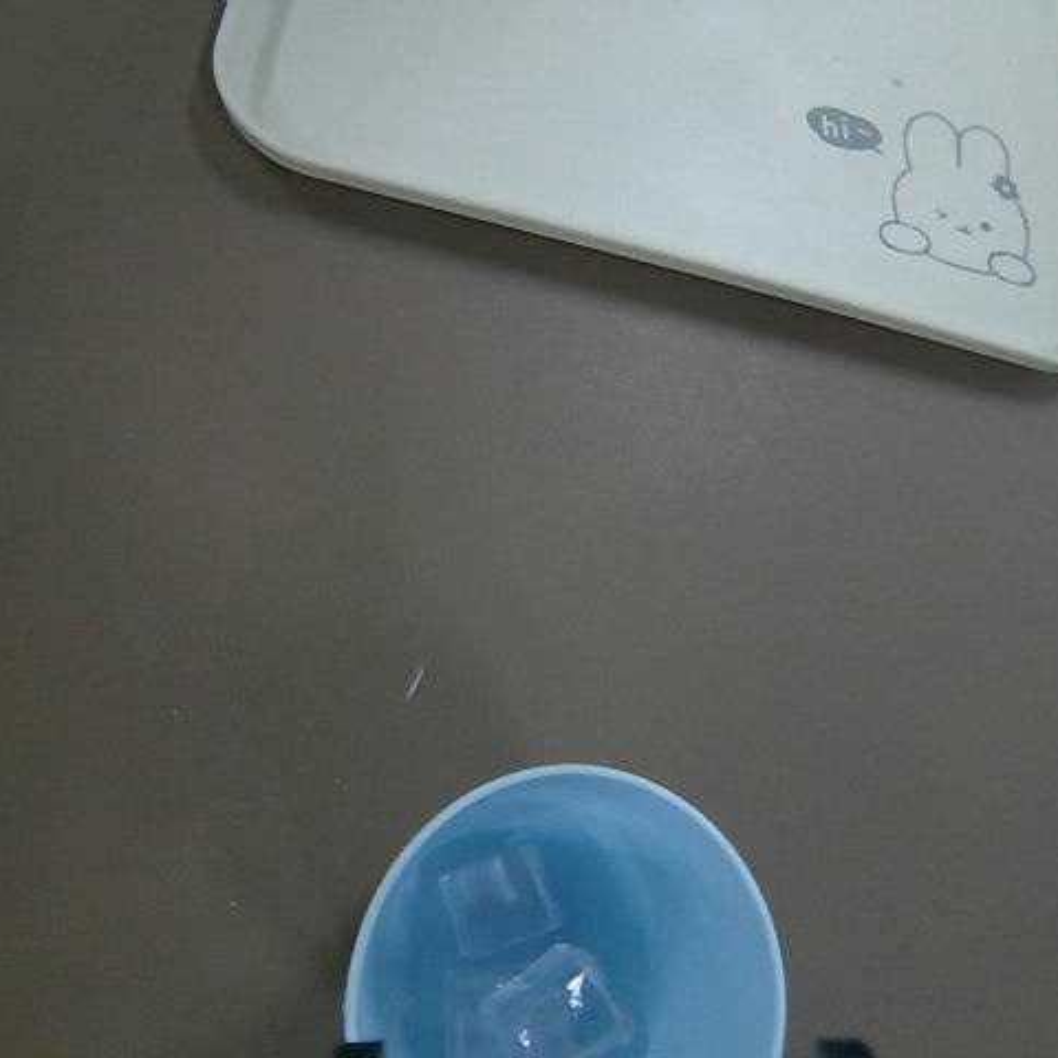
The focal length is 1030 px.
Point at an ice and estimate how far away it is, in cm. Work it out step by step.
Location: (499, 902)
Endpoints: (450, 919), (547, 885)
Size in the image = sqrt((547 - 450)^2 + (919 - 885)^2) = 103 px
Actual size: about 2.4 cm
Distance = focal length * actual size / size in the image = 1030 * 2.4 / 103 = 24.0 cm
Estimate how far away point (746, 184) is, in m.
0.339
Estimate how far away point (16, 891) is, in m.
0.231
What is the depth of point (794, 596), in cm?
29.9
